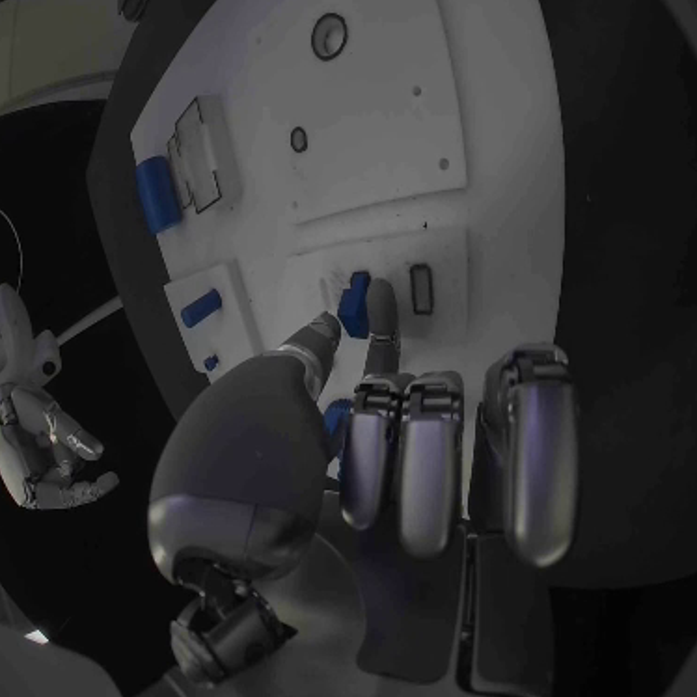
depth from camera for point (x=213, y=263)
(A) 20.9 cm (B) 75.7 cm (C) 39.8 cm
(A)
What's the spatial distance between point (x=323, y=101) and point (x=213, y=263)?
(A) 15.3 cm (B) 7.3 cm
(A)
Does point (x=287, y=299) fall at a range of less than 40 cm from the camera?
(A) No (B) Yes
(B)
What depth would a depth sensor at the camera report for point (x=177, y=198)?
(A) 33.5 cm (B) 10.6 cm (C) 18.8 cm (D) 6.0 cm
(C)
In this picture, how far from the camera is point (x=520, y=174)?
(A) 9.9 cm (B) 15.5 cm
(A)
